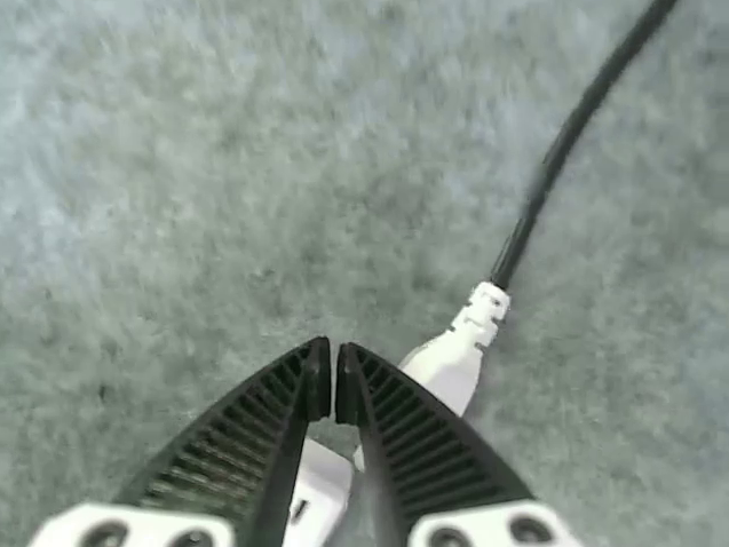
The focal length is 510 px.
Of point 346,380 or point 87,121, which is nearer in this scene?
point 346,380

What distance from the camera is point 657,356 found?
0.420 ft

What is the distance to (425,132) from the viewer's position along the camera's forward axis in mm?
131

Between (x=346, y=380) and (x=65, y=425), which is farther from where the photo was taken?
(x=65, y=425)

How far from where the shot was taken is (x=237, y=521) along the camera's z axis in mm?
76

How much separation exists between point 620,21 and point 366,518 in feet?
0.466

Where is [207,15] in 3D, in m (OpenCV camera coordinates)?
(-0.041, -0.067, 0.136)

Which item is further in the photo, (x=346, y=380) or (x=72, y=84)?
(x=72, y=84)

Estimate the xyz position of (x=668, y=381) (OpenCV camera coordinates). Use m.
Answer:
(0.076, 0.027, 0.128)

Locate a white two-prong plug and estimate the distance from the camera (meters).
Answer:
[458, 351], 0.120 meters

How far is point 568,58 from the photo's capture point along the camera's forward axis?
0.128m

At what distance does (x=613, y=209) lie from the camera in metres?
0.128

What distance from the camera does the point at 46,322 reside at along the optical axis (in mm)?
143

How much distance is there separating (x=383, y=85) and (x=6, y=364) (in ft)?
0.419

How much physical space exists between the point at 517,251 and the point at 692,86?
0.058 metres

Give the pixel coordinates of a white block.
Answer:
(321,493)

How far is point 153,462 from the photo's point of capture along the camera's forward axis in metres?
0.086

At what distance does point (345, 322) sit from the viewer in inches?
5.31

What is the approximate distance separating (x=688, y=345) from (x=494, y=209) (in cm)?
5.9
